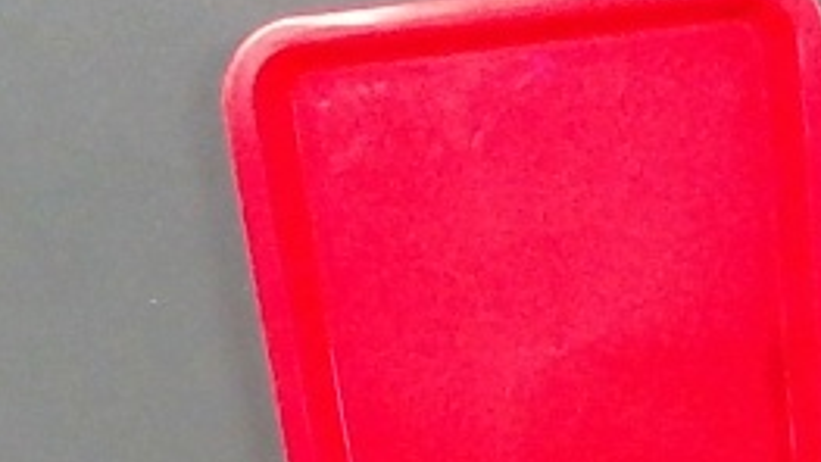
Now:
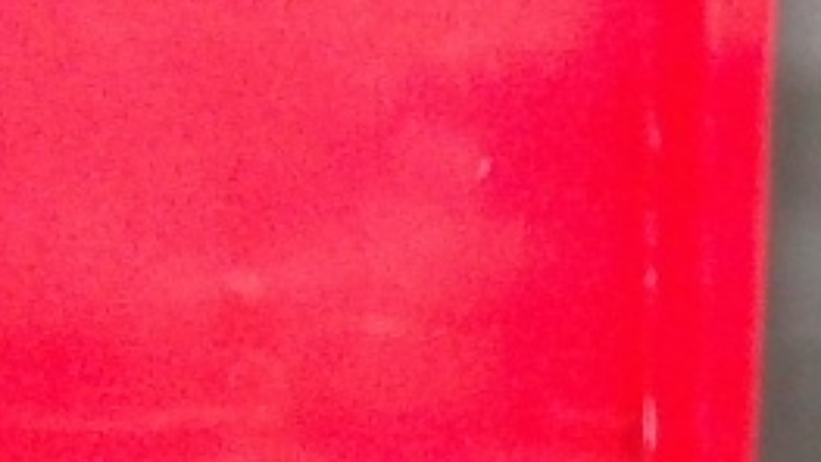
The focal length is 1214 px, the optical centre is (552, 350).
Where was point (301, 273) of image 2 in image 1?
[592, 340]
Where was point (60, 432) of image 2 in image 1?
[452, 447]
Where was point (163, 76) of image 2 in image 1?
[519, 237]
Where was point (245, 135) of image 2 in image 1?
[562, 265]
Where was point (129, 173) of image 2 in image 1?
[499, 291]
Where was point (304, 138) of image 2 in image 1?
[594, 264]
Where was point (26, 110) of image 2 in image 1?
[445, 261]
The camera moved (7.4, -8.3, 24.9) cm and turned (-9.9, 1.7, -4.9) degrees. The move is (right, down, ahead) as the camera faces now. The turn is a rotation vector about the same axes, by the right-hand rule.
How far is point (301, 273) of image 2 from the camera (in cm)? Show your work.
In image 1: (592, 340)
Lens distortion: small
With the camera's turn undone = (592, 340) rotated by (9.9, -1.7, 4.9) degrees = (566, 130)
Disparity in x = 566 - 301 = 265 px
Pixels from centre = 566 - 552 = 14 px
Depth = (focal length × move right - pixels from centre × move ahead) / disparity = (1214 × 7.4 - 14 × 24.9) / 265 = (8983.6 - 348.6) / 265 = 8635 / 265 = 32.6 cm
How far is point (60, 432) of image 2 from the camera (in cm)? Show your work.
In image 1: (452, 447)
Lens distortion: small
With the camera's turn undone = (452, 447) rotated by (9.9, -1.7, 4.9) degrees = (416, 226)
Disparity in x = 416 - 60 = 356 px
Pixels from centre = 416 - 552 = -136 px
Depth = (focal length × move right - pixels from centre × move ahead) / disparity = (1214 × 7.4 - (-136) × 24.9) / 356 = (8983.6 - (-3386.4)) / 356 = 12370 / 356 = 34.7 cm
